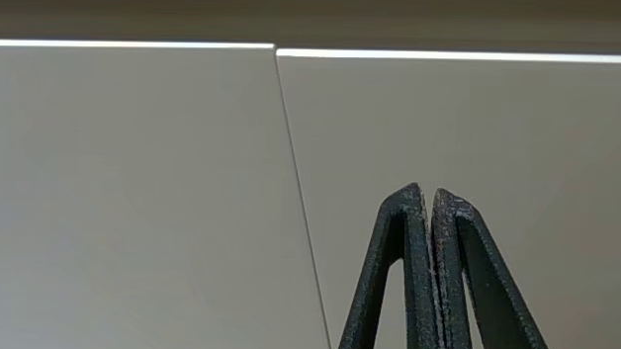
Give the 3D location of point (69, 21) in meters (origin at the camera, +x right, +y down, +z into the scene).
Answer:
(-0.111, -0.071, 0.318)

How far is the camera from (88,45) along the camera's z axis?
31.7 centimetres

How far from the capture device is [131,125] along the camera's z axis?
1.120 feet

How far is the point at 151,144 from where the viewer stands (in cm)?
34.8

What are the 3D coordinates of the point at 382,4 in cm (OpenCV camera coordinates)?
(3.2, -7.3, 28.1)

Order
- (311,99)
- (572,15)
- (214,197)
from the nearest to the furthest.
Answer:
(572,15), (311,99), (214,197)

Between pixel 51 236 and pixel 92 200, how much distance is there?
5.3 cm

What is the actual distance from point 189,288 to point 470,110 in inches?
8.85

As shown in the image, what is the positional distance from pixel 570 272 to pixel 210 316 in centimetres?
23.8

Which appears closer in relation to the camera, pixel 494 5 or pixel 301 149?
pixel 494 5

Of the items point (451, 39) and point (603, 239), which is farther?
point (603, 239)

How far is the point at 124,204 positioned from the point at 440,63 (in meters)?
0.203

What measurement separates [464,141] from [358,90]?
56mm

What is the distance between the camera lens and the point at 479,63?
27.8 cm

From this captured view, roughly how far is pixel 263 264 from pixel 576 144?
19.6 cm

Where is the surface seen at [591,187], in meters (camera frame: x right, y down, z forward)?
(0.139, 0.006, 0.305)

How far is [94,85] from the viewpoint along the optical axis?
331 millimetres

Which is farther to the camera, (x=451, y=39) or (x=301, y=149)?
(x=301, y=149)

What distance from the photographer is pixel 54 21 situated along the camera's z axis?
32.0 centimetres

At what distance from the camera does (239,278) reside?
40.6cm

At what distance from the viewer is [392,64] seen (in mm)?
287

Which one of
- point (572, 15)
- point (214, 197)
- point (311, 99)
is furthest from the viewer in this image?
point (214, 197)

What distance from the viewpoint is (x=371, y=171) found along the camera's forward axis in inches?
12.90
